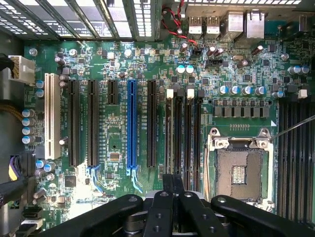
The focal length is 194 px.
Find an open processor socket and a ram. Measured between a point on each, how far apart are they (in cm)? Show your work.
Open processor socket: pixel (241, 170), depth ~ 20.9 cm
Ram: pixel (170, 133), depth ~ 20.7 cm
Gap in the image plane ~ 8.8 cm
Depth gap = 20.9 - 20.7 = 0.2 cm
Distance = sqrt(gap in the image plane**2 + depth gap**2) = sqrt(8.8**2 + 0.2**2) = 8.8 cm
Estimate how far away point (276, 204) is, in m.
0.21
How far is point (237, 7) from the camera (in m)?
0.17
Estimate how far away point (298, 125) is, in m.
0.17
